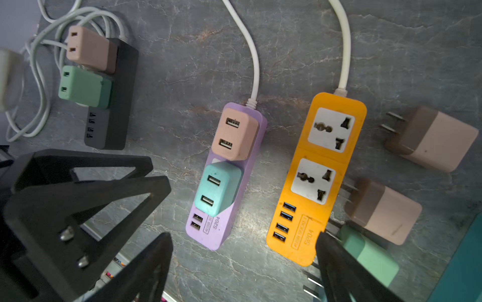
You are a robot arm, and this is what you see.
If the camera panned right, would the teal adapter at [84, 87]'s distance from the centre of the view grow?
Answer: Yes
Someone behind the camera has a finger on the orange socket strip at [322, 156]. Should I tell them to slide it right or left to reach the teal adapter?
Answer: Left
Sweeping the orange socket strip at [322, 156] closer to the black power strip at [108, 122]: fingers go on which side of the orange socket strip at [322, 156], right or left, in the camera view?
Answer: Right
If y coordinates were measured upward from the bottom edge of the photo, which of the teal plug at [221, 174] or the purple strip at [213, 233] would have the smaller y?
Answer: The purple strip
